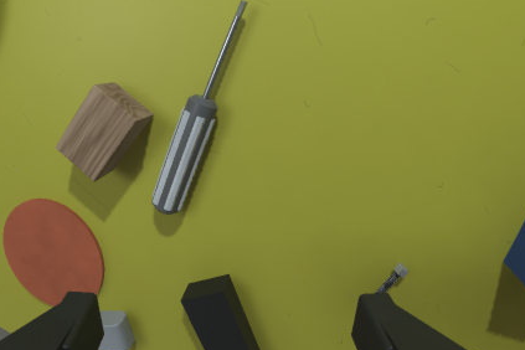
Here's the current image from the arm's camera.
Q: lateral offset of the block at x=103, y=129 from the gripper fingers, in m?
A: 0.074 m left
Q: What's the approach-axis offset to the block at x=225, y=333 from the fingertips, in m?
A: Approximately 0.124 m
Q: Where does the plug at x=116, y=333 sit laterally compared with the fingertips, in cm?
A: 8.8 cm left
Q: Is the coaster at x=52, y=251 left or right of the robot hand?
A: Left
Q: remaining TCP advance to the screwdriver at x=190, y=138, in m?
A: Approximately 0.132 m
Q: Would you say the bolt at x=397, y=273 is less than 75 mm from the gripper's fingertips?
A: Nope
